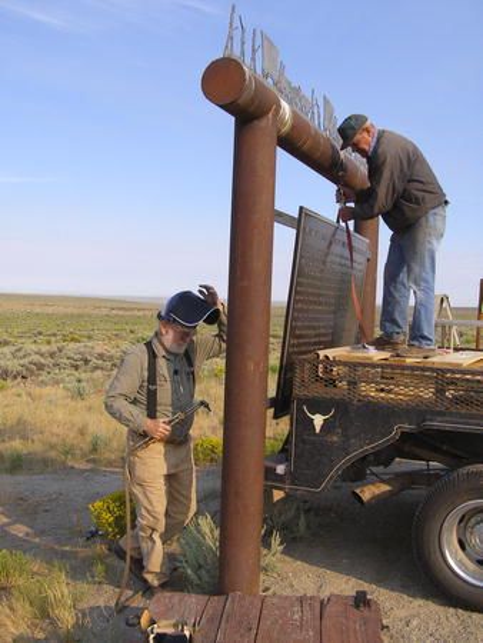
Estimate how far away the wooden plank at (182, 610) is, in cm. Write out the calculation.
Edge pixels: (148, 603), (203, 611)
Actual span: about 28.1 cm
Apparent span = sqrt((203 - 148)^2 + (611 - 603)^2) = 56 px
Focal length: about 760 px
Depth = focal length * actual span / apparent span = 760 * 28.1 / 56 = 381.4 cm
